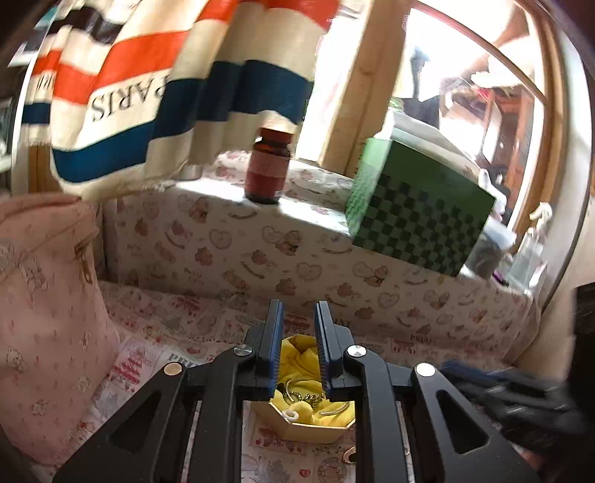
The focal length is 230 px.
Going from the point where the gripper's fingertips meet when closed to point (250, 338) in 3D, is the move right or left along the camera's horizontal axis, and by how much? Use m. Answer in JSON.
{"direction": "left", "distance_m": 0.019}

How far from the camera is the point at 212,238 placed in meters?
0.310

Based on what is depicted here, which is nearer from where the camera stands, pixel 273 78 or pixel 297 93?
pixel 273 78

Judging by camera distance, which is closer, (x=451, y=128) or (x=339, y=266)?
(x=339, y=266)

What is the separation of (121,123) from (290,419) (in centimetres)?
40.4

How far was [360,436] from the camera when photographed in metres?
0.044

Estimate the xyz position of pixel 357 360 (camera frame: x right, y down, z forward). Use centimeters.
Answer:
(2.2, 4.0, 7.2)

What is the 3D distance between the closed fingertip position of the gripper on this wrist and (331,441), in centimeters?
15.6

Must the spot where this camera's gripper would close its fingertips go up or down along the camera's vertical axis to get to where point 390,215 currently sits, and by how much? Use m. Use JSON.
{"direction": "up", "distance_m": 0.073}

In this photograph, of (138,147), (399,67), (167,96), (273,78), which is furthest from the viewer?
(399,67)

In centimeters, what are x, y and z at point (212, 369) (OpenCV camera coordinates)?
(-3.0, 4.2, 6.9)

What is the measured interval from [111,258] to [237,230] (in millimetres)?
279

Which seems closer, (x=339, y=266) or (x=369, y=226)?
(x=369, y=226)

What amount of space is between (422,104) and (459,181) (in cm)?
64.5

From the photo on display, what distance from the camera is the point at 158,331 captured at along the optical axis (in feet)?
0.786

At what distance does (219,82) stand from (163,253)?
0.894 ft

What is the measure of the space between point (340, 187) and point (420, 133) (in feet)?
0.552

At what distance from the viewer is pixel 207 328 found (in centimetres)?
27.2

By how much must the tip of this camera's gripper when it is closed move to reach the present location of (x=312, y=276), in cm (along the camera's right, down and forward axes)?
(2.4, 0.4, 18.9)

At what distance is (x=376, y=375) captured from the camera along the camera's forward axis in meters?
0.064

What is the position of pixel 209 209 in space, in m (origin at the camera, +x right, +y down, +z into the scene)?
(-0.117, -0.053, 0.292)

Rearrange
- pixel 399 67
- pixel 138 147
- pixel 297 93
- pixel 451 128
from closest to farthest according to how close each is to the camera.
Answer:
pixel 297 93 → pixel 138 147 → pixel 399 67 → pixel 451 128

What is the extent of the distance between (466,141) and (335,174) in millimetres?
950

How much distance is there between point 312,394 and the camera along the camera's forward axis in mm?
208

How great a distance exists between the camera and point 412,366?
0.928 feet

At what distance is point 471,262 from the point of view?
1.070ft

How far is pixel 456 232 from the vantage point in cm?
24.1
